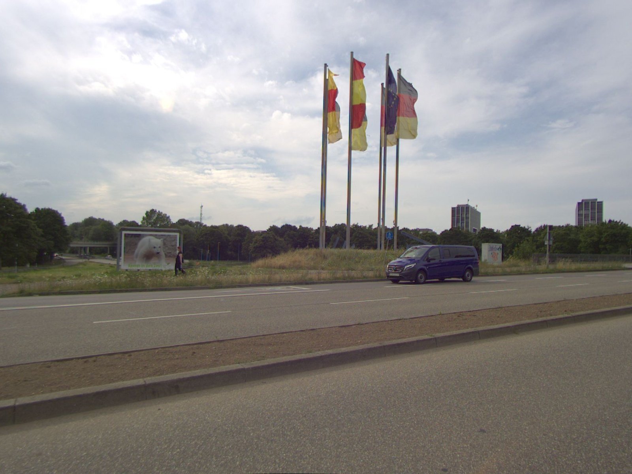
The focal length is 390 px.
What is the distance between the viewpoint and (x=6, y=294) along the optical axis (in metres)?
13.8

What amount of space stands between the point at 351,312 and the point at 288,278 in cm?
1038

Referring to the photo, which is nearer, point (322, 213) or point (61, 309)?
point (61, 309)

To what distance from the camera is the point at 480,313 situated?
7.73 metres

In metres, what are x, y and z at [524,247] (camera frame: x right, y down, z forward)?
(21.90, 1.06, 42.38)

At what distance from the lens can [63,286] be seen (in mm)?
15149

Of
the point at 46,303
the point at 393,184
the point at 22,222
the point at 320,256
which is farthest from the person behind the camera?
the point at 22,222

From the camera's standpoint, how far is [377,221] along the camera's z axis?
4481 cm

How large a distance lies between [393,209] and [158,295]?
32.1 metres

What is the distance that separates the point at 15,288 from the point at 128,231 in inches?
1574

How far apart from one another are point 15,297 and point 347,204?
1139 inches

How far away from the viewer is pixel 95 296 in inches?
492

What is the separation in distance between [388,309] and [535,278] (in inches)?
546

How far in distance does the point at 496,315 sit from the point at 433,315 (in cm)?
120

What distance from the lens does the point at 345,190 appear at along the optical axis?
125 ft

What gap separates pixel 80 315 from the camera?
837 cm

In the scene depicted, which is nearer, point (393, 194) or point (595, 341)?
point (595, 341)

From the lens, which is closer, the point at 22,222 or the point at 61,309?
the point at 61,309

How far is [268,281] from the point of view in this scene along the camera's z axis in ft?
60.2

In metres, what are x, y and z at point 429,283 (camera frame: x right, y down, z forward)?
(4.91, 1.92, 17.13)

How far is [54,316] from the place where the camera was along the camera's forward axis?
8.27 metres

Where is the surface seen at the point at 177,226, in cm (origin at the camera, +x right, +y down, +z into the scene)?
(-1978, -140, 5452)

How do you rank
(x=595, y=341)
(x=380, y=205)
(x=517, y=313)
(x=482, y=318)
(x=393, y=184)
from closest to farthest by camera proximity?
(x=595, y=341), (x=482, y=318), (x=517, y=313), (x=380, y=205), (x=393, y=184)
